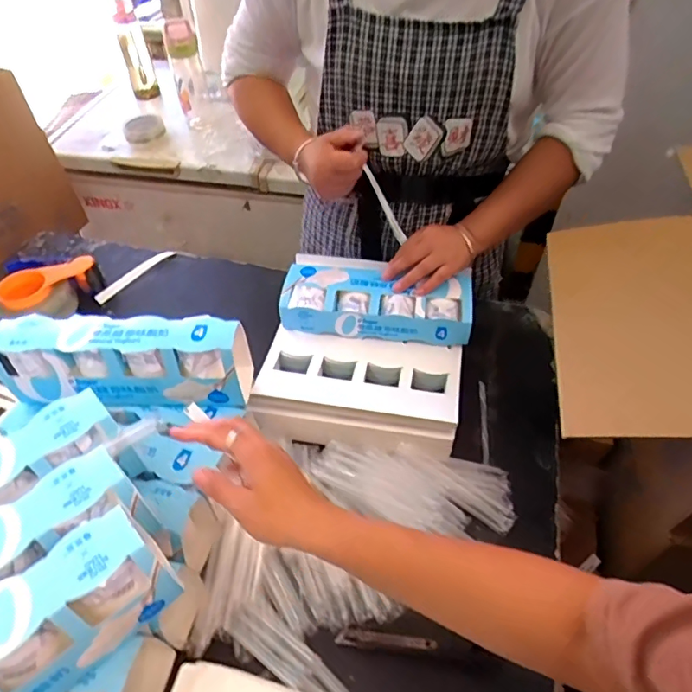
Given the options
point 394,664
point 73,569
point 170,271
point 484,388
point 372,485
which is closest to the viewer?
point 73,569

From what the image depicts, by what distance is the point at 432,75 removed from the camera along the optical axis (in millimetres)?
604

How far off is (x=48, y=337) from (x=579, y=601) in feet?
1.799

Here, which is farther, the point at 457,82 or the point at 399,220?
the point at 399,220

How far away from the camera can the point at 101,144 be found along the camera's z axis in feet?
3.933

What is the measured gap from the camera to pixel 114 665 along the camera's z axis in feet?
1.396

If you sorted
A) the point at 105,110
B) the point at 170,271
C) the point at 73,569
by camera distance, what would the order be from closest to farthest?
1. the point at 73,569
2. the point at 170,271
3. the point at 105,110

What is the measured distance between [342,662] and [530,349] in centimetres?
51.7

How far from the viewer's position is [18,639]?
1.163 feet

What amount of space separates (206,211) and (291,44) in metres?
0.610

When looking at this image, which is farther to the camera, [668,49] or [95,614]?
[668,49]

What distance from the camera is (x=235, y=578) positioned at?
538 millimetres

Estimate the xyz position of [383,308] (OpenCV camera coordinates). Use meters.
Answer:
(0.053, -0.053, 0.712)

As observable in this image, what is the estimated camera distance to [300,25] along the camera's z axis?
25.59 inches

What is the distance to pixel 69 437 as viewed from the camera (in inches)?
18.21

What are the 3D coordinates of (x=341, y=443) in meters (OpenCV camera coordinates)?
(-0.006, 0.121, 0.624)

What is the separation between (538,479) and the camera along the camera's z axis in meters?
0.632

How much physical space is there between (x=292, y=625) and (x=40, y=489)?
275 mm

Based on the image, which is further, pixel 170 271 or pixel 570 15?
pixel 170 271

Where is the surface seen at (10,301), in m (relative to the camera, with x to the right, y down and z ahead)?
(-0.528, -0.070, 0.791)

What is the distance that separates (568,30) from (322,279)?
0.432 m

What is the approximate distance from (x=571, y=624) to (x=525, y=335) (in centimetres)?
51.3

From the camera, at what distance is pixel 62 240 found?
957 mm
